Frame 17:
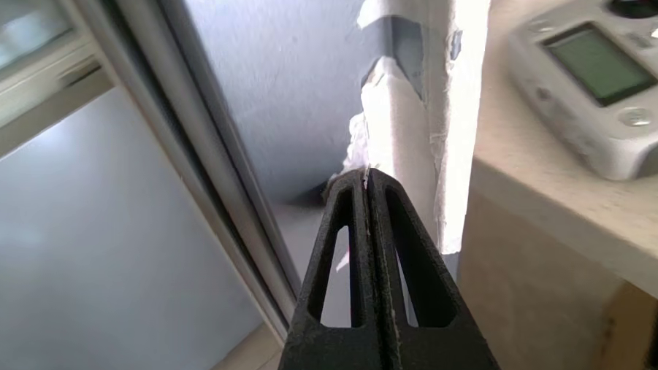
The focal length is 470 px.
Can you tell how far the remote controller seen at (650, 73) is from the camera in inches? The distance between the camera and the remote controller seen at (650, 73) comes out to 13.1 inches.
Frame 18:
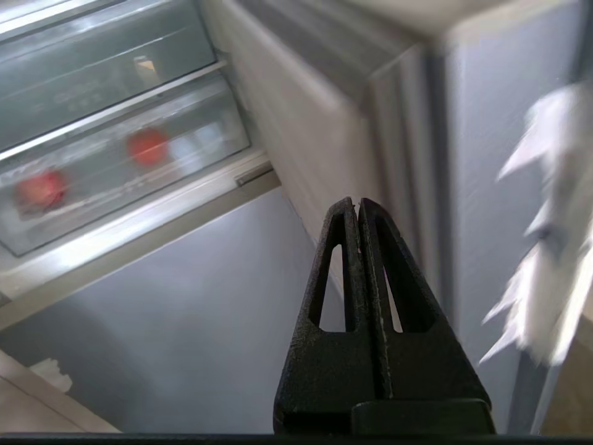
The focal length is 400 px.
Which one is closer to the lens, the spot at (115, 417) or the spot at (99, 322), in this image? From the camera's viewpoint, the closer of the spot at (115, 417) and the spot at (99, 322) is the spot at (99, 322).
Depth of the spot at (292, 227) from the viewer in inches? By my estimate, the spot at (292, 227) is 32.2 inches from the camera.
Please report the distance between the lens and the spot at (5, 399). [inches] By my estimate, the spot at (5, 399) is 31.5 inches from the camera.
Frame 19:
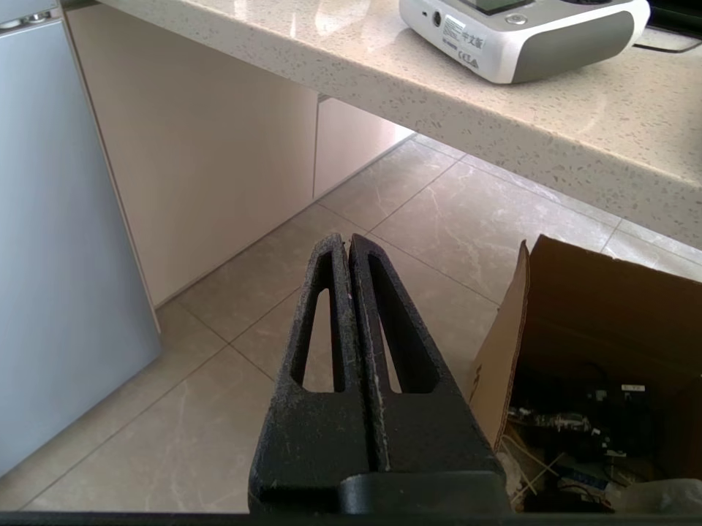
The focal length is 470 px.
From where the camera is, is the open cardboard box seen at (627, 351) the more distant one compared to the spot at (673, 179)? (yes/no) Yes.
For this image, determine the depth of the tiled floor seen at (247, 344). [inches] The depth of the tiled floor seen at (247, 344) is 46.7 inches.
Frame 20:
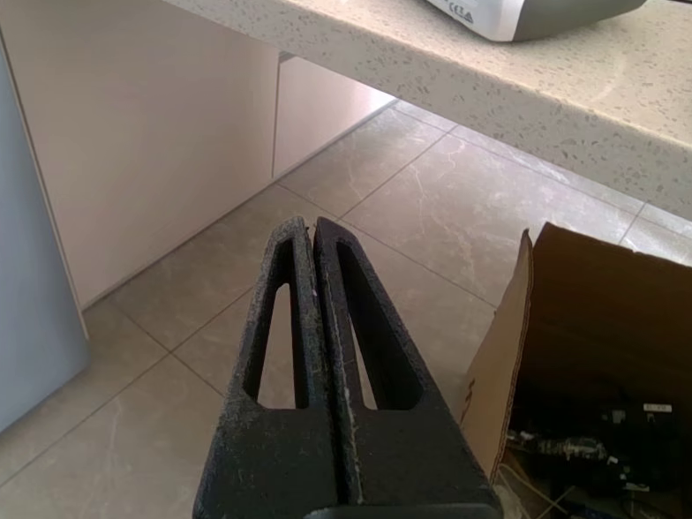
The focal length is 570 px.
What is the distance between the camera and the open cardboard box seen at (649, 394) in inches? The open cardboard box seen at (649, 394) is at a depth of 44.5 inches.
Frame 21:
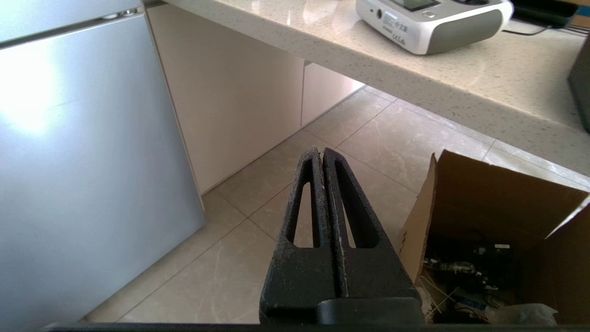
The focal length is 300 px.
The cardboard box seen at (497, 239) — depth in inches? The depth at the cardboard box seen at (497, 239) is 40.7 inches.
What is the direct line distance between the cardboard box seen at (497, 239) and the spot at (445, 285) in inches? Taking depth into account, the cardboard box seen at (497, 239) and the spot at (445, 285) are 9.7 inches apart.
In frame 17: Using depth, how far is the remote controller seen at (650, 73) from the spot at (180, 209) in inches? A string stretched from the remote controller seen at (650, 73) to the spot at (180, 209) would measure 27.7 inches.
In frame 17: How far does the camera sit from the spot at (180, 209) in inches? The camera sees the spot at (180, 209) at a depth of 32.5 inches.
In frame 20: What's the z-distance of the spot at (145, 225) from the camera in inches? Relative to the camera, the spot at (145, 225) sits at a depth of 45.5 inches.
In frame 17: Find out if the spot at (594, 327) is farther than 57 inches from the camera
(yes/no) No.
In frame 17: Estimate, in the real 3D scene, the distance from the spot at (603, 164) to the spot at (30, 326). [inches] Taking depth into account, the spot at (603, 164) and the spot at (30, 326) are 32.4 inches apart.
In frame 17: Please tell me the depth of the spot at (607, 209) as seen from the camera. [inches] Along the camera's viewing axis, the spot at (607, 209) is 12.9 inches out.
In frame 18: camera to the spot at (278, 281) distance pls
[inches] The camera is separated from the spot at (278, 281) by 34.6 inches.
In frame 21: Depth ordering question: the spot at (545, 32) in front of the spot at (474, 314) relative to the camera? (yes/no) Yes.
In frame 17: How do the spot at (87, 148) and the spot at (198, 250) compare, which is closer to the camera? Depth-wise, of the spot at (87, 148) and the spot at (198, 250), the nearer is the spot at (87, 148).
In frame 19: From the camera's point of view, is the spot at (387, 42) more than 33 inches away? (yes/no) No.
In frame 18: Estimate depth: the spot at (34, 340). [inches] The spot at (34, 340) is at a depth of 28.6 inches.
